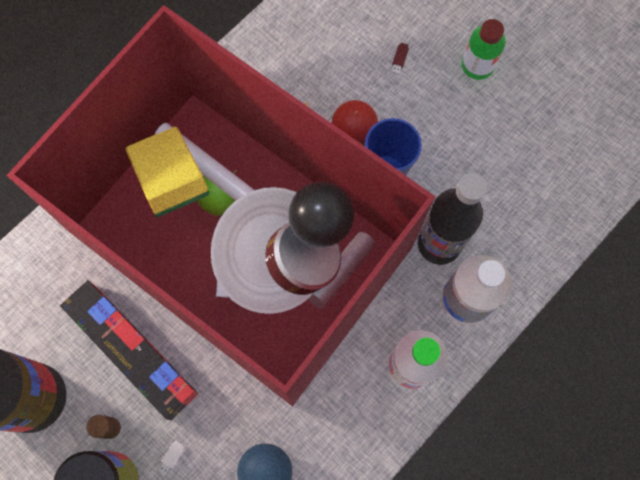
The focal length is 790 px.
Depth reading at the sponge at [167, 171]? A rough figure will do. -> 92 cm
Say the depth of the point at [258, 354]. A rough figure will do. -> 101 cm
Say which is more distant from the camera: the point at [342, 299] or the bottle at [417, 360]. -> the point at [342, 299]
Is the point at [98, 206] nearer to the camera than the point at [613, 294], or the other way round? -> the point at [98, 206]
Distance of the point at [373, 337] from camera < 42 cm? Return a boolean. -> false
